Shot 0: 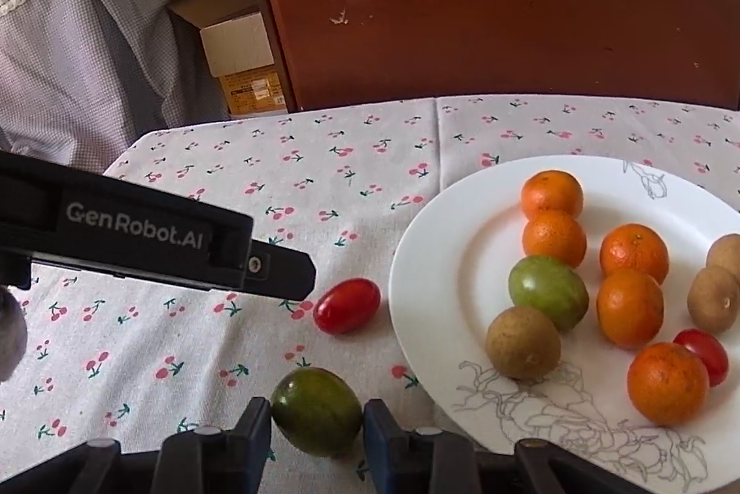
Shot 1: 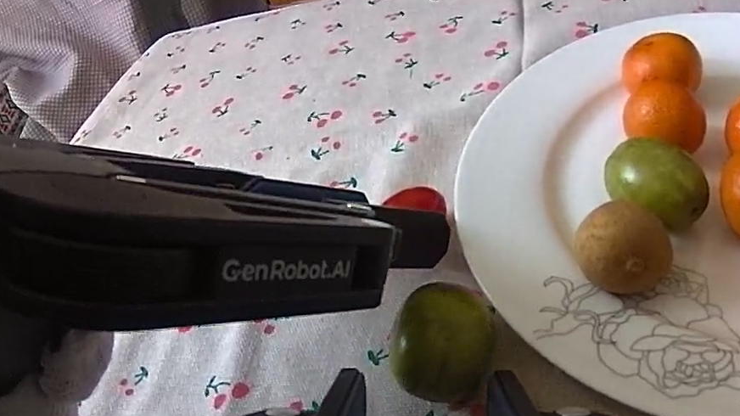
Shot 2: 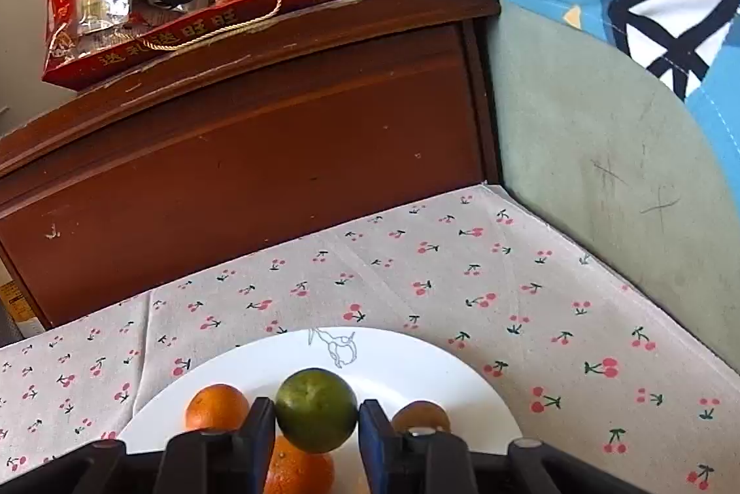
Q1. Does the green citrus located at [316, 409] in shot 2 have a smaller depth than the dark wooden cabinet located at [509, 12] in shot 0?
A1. Yes.

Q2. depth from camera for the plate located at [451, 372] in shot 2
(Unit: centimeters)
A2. 21.7 cm.

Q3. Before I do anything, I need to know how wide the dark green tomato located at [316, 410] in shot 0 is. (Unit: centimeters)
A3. 3.0 cm.

